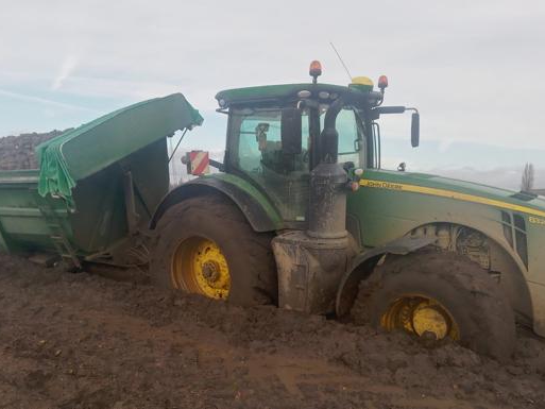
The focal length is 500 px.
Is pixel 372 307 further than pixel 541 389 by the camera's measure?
Yes

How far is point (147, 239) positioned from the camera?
5493mm

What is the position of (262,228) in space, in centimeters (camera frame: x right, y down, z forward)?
(-8, 21, 426)

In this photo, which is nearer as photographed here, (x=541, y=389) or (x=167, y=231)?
(x=541, y=389)

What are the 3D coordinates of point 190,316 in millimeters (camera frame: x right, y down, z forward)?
(-713, 972, 4309)

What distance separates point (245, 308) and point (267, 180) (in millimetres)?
1170

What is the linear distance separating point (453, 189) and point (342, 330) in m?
1.43

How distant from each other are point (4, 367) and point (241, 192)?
7.50 ft

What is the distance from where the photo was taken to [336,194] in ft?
13.1

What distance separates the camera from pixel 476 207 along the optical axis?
12.8ft

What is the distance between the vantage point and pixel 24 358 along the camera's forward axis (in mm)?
3592

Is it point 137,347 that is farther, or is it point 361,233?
point 361,233

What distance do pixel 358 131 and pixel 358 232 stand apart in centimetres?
102

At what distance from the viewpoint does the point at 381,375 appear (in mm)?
3182

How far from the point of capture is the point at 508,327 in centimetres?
327

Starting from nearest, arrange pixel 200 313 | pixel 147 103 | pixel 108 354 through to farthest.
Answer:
pixel 108 354 → pixel 200 313 → pixel 147 103

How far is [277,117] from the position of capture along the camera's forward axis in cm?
446

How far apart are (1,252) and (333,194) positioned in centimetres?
448

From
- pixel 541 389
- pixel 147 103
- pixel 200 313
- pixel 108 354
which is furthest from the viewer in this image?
pixel 147 103

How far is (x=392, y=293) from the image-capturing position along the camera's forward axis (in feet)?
11.7

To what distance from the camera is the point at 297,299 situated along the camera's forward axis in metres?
4.07

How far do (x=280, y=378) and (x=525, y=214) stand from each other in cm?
216

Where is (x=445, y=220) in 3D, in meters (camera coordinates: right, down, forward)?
(1.38, 0.13, 4.00)
